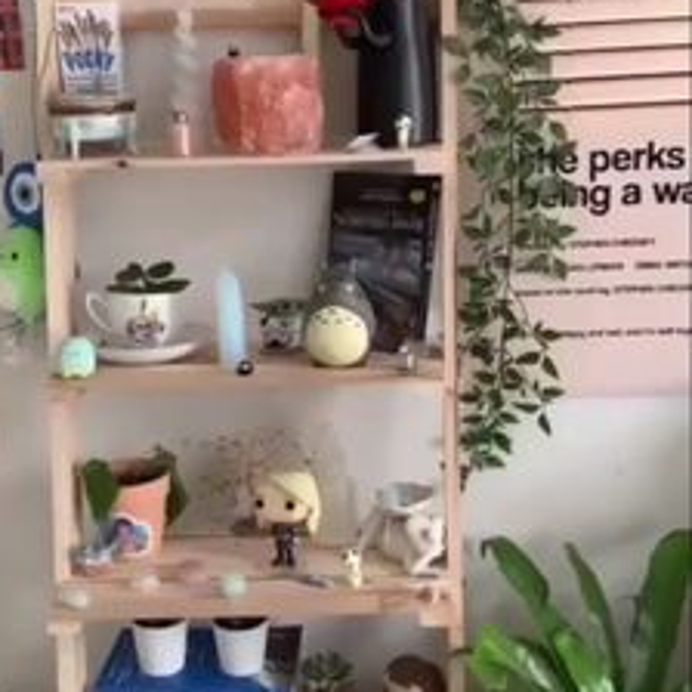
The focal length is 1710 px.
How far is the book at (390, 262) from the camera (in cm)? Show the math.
Opposite edges: (390, 172), (376, 349)
True size: about 20.7 cm
Size in the image = sqrt((390 - 376)^2 + (349 - 172)^2) = 178 px
Depth = focal length * true size / size in the image = 1710 * 20.7 / 178 = 198.9 cm
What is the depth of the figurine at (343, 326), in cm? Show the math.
Opposite edges: (339, 271), (339, 370)
True size: about 11.0 cm
Size in the image = 370 - 271 = 99 px
Depth = focal length * true size / size in the image = 1710 * 11.0 / 99 = 190.0 cm
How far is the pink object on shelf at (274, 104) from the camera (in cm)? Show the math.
Opposite edges: (211, 106), (323, 106)
True size: about 12.1 cm
Size in the image = 323 - 211 = 112 px
Depth = focal length * true size / size in the image = 1710 * 12.1 / 112 = 184.7 cm
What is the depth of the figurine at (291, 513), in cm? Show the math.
Opposite edges: (286, 470), (286, 569)
True size: about 11.5 cm
Size in the image = 569 - 470 = 99 px
Depth = focal length * true size / size in the image = 1710 * 11.5 / 99 = 198.6 cm
